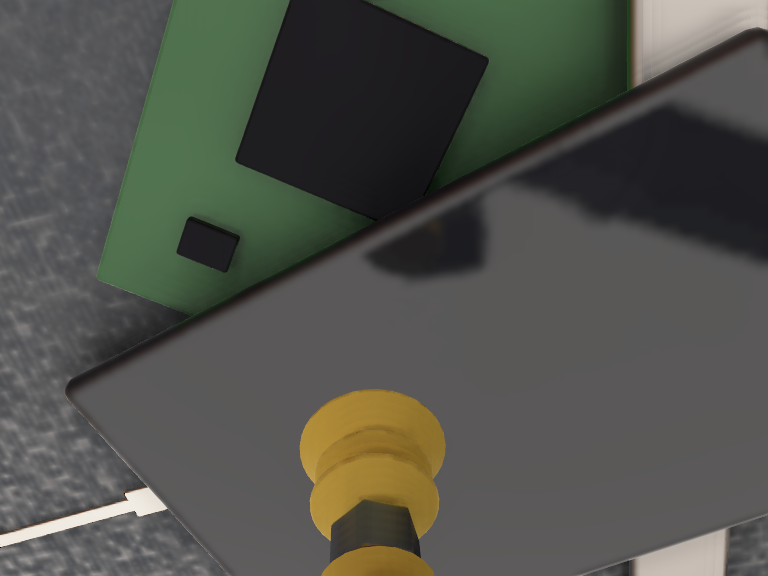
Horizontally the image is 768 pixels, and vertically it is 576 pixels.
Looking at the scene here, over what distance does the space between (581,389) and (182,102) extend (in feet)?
0.37

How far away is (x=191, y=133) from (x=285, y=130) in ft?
0.07

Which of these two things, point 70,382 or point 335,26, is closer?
point 335,26

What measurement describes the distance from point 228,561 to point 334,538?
117 mm

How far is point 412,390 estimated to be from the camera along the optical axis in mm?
172

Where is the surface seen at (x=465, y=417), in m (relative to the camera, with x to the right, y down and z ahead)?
(0.020, 0.032, 0.175)

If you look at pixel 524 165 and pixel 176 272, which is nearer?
pixel 524 165

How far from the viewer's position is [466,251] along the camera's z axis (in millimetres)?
154

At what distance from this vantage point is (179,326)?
0.17m

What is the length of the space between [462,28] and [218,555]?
155 mm

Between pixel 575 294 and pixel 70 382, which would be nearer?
pixel 575 294

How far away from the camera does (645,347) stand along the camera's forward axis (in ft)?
0.53

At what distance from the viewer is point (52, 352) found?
19.1cm

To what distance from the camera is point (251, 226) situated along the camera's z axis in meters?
0.17

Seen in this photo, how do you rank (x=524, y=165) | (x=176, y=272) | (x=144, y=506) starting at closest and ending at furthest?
(x=524, y=165) → (x=176, y=272) → (x=144, y=506)

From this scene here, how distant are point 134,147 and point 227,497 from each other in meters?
0.10

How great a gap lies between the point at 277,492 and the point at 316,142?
0.09m

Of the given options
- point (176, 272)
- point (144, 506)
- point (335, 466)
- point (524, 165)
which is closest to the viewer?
point (335, 466)

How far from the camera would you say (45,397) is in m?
0.20

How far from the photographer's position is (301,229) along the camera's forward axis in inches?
6.71

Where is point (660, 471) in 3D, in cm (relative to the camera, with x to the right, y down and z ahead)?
(7.0, 4.6, 17.9)

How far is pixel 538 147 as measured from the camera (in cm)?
14.4

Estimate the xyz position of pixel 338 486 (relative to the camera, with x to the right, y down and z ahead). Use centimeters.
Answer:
(-0.7, 3.0, 10.6)
